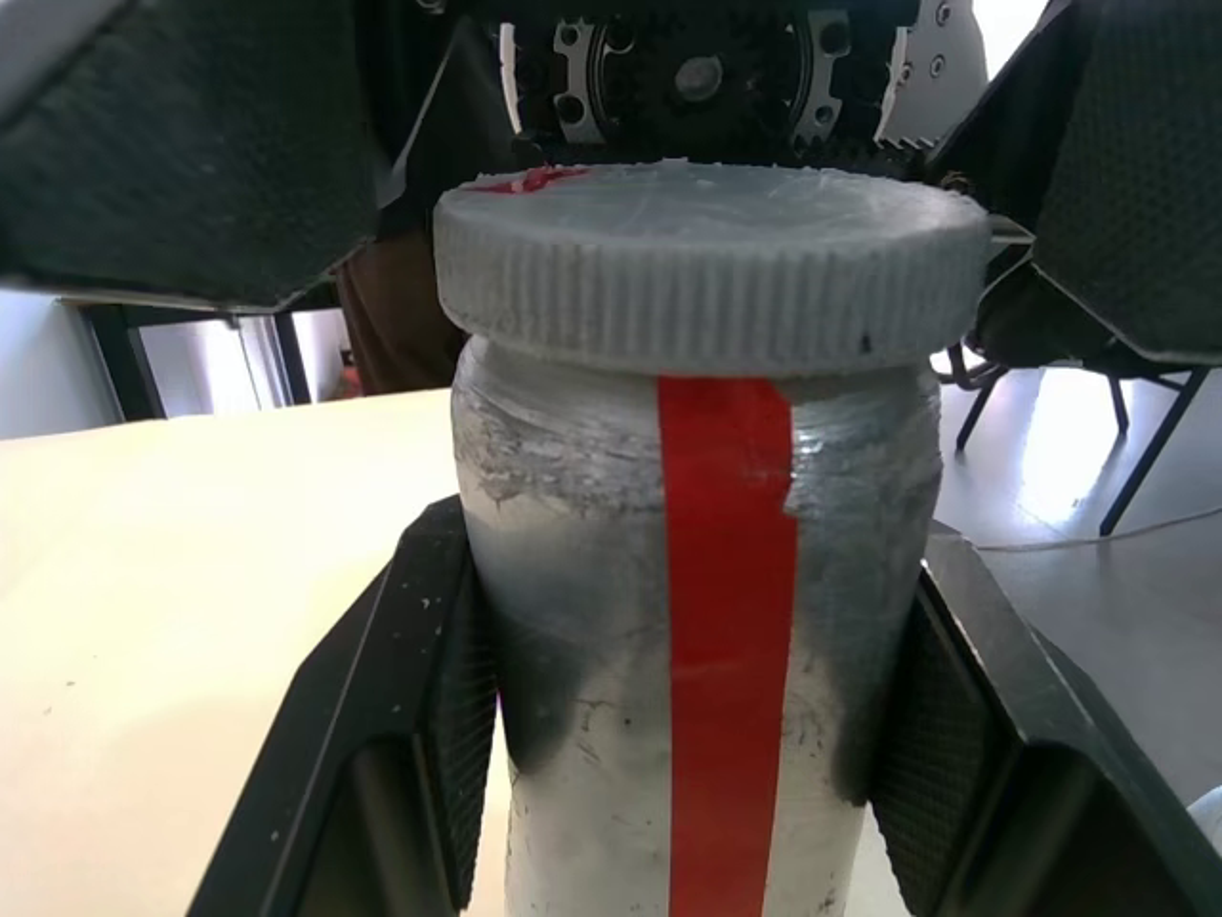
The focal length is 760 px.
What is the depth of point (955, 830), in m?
0.06
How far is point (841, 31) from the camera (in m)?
0.10
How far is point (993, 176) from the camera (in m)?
0.09
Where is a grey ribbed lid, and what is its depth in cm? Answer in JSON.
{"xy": [587, 243], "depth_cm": 5.4}
